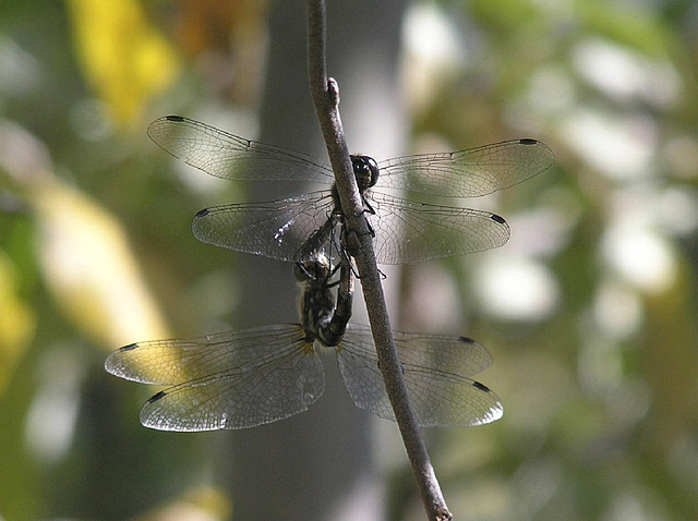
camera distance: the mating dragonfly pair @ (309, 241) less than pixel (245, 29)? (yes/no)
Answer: Yes.
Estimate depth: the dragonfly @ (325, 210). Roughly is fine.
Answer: 18 centimeters.
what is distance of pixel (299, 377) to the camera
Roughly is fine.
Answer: 19 centimeters.
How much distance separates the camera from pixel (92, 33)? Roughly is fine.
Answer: 25 centimeters.
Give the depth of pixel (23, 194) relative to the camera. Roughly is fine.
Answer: 25 centimeters.
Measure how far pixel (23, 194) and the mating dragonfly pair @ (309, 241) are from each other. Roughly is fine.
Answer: 9 centimeters.
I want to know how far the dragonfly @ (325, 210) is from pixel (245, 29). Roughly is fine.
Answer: 10 centimeters.
